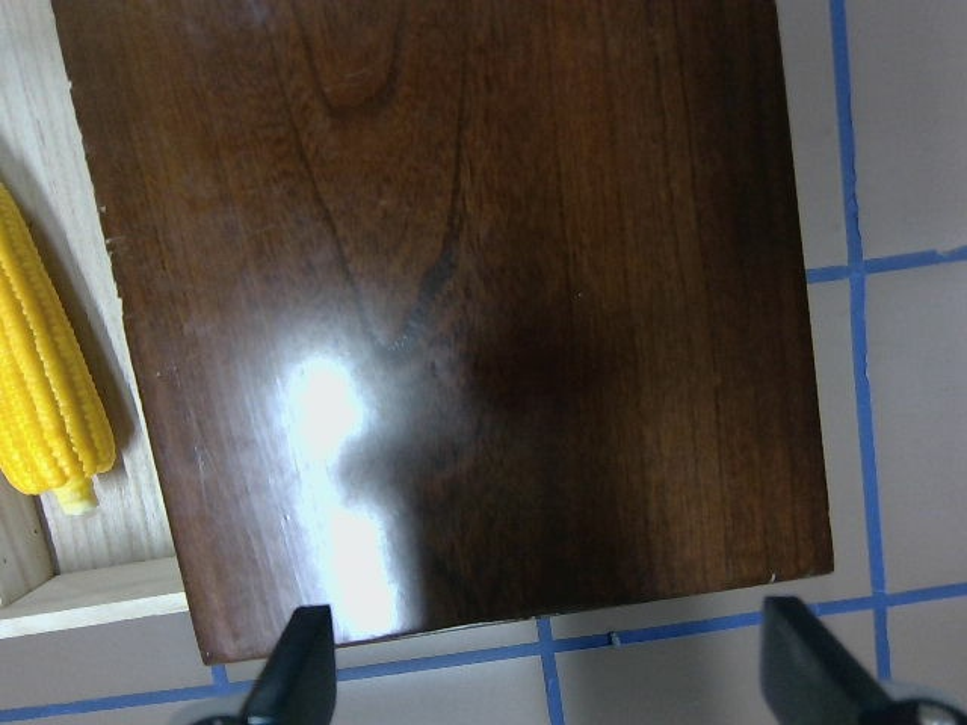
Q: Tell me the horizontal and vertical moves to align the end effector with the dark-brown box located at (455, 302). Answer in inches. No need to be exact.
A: left: 1, up: 3
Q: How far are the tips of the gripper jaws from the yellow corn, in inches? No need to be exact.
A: 15
